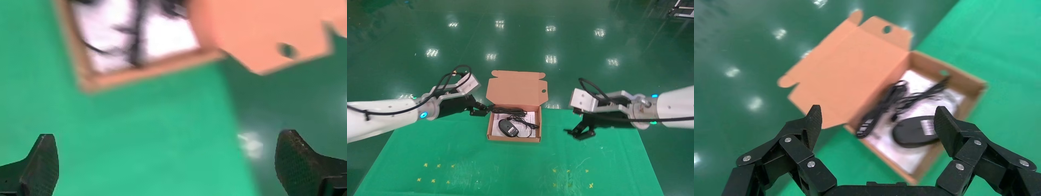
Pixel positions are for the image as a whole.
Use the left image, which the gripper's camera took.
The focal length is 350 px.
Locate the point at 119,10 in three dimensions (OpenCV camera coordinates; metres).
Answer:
(-0.070, -0.113, 0.454)

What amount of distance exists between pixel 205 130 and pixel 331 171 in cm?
35.6

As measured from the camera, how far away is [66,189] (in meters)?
0.379

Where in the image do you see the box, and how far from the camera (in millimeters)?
(83, 74), 414 millimeters

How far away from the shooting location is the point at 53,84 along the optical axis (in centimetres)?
39.8

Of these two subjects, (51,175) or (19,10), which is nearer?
(51,175)

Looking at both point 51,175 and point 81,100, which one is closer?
point 51,175

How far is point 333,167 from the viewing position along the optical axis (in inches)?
4.79

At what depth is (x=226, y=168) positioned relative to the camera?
0.476 metres

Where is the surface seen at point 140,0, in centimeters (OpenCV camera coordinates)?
(-4.6, -12.9, 46.9)

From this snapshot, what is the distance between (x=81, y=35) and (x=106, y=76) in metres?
0.065

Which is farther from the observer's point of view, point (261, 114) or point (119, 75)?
point (261, 114)

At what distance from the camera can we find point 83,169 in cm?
39.2

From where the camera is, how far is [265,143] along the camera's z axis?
1.682 feet

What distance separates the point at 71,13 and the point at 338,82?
1.377 ft

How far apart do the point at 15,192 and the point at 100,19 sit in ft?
1.192

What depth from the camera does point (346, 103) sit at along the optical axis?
0.579 m

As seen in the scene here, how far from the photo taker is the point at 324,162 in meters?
0.124
